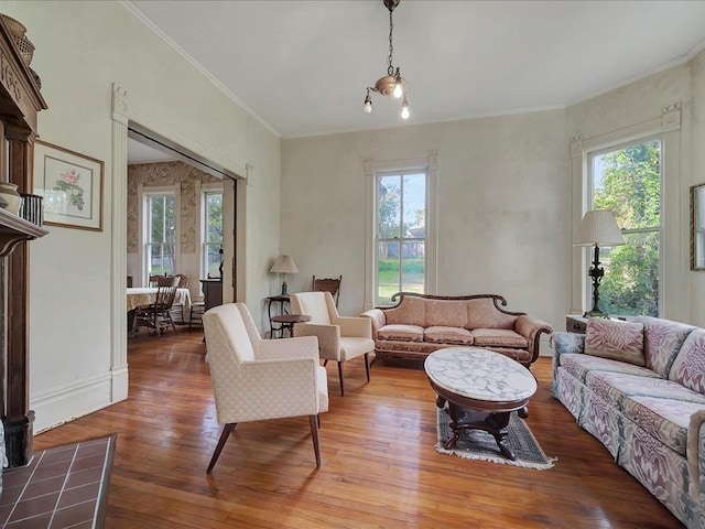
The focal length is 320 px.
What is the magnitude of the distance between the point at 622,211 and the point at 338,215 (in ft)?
11.9

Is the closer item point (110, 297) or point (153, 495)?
point (153, 495)

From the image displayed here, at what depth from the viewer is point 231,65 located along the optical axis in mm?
3447

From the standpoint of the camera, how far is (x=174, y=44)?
312 cm

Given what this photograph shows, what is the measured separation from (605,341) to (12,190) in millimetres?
3811

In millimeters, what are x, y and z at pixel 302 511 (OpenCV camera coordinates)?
(-235, 1161, 1508)

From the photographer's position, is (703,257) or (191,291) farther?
(191,291)

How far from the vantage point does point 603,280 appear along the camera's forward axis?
12.8 feet

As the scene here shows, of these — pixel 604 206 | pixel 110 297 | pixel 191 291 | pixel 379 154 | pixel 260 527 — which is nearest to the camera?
pixel 260 527

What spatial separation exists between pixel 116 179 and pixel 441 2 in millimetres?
3025

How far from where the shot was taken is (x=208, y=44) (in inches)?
123

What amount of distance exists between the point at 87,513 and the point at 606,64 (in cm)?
539

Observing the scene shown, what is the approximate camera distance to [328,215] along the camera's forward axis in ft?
16.8

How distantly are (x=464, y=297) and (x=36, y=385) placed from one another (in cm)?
418

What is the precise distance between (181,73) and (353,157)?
249 cm

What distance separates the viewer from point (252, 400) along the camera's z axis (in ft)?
5.99

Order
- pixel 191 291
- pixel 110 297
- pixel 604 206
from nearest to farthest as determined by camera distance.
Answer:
pixel 110 297 < pixel 604 206 < pixel 191 291

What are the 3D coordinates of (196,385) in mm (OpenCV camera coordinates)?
(-1512, 1170, 3115)

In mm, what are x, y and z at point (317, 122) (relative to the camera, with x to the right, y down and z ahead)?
(-521, -2127, 4824)

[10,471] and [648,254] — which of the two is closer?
[10,471]

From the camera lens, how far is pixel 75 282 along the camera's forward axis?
2.37 m

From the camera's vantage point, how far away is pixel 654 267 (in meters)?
3.48

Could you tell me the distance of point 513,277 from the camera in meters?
4.39
